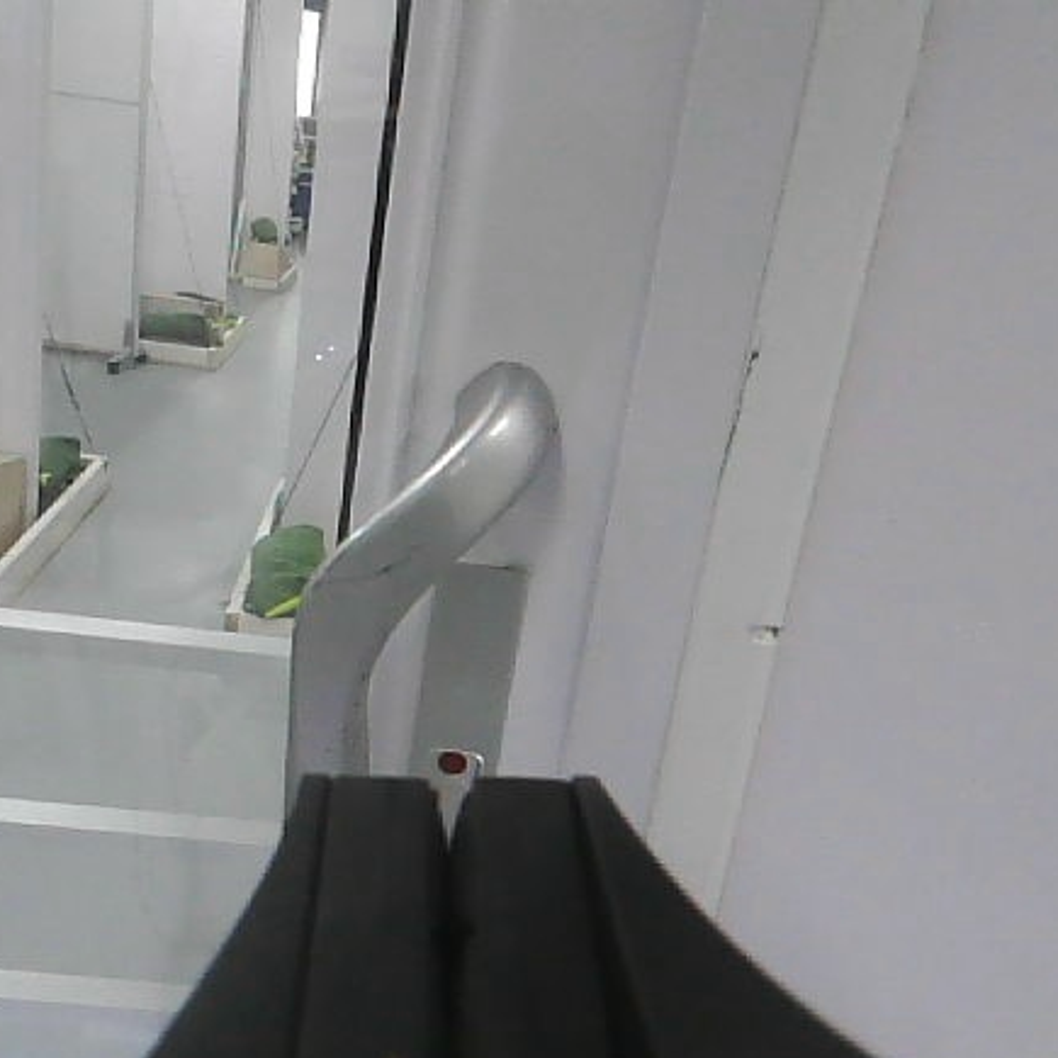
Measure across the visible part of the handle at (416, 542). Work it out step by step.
Physical size: about 13.1 cm
Edge pixels: (285, 770), (519, 366)
Size in pixels = sqrt((519 - 285)^2 + (770 - 366)^2) = 467 px
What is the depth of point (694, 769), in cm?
40.0
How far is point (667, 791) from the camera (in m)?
0.401
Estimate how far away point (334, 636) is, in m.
0.312
